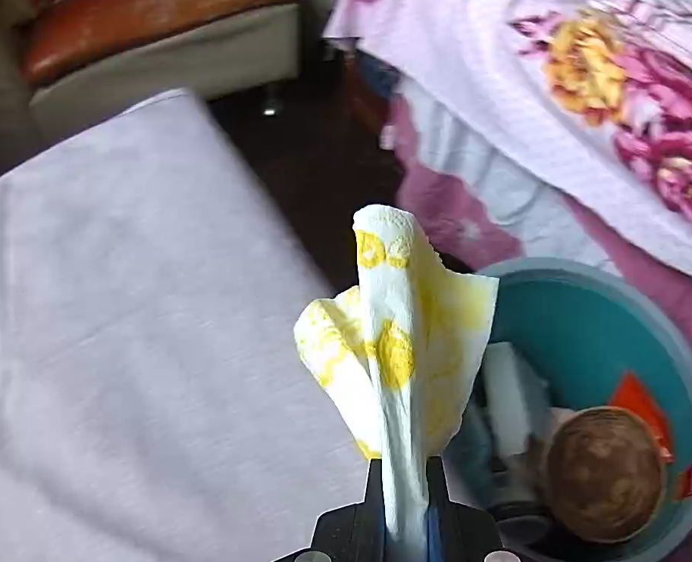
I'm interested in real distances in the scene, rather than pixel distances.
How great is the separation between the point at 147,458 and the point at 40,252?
0.584ft

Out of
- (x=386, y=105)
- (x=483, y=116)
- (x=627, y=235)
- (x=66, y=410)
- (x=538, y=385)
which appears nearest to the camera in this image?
(x=66, y=410)

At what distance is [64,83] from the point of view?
32.08 inches

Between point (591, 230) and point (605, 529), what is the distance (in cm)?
28.2

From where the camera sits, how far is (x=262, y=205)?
29.3cm

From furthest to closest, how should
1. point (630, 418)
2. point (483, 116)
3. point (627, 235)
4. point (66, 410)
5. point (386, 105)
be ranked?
point (386, 105)
point (483, 116)
point (627, 235)
point (630, 418)
point (66, 410)

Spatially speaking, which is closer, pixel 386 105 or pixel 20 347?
pixel 20 347

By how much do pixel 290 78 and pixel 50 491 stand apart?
3.762ft

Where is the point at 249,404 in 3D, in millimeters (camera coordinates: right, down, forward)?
(-46, 56, 209)

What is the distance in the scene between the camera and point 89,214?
11.52 inches

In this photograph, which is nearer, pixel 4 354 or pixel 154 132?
pixel 4 354

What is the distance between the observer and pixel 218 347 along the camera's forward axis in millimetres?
228

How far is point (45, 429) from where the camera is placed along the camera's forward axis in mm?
198

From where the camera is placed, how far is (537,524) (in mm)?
268

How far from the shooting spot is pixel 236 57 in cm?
100.1

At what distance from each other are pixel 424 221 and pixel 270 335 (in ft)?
1.564

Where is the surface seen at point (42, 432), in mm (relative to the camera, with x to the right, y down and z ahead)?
(-161, 70, 197)

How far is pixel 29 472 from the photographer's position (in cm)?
18.4

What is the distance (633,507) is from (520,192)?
1.188 feet

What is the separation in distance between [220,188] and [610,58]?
353mm

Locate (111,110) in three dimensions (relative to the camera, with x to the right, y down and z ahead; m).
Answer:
(-0.537, -0.405, 0.927)

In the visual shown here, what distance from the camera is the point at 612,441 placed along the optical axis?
0.302 meters

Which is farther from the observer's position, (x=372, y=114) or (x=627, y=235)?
(x=372, y=114)
